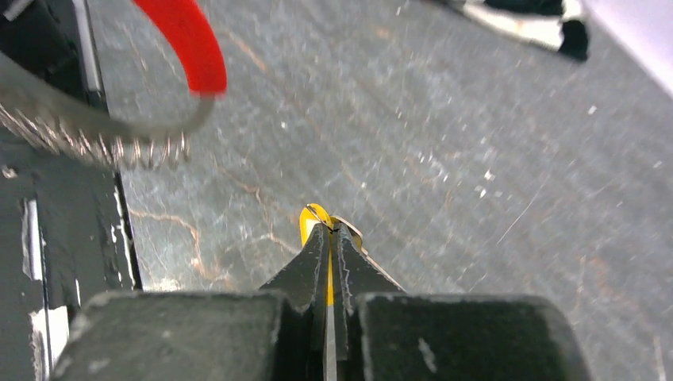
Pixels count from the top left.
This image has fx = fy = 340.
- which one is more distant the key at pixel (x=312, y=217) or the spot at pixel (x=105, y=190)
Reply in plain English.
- Of the key at pixel (x=312, y=217) and the spot at pixel (x=105, y=190), the one with the larger depth is the spot at pixel (x=105, y=190).
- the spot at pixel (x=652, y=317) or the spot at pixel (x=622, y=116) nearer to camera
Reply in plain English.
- Of the spot at pixel (x=652, y=317) and the spot at pixel (x=622, y=116), the camera is closer to the spot at pixel (x=652, y=317).
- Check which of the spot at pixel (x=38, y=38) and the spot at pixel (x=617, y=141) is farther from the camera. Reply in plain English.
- Depth comparison of the spot at pixel (x=38, y=38) and the spot at pixel (x=617, y=141): the farther is the spot at pixel (x=617, y=141).
